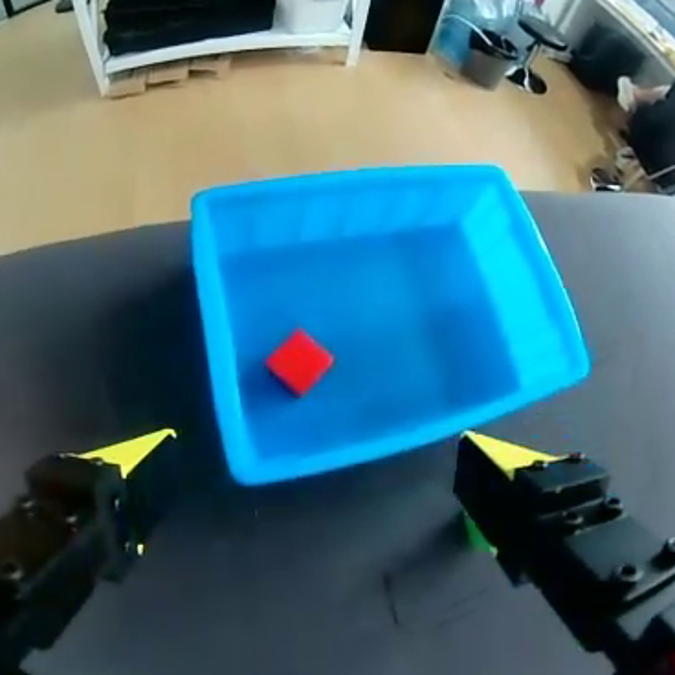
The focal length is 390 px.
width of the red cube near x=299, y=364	0.032 m
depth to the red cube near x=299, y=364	0.223 m
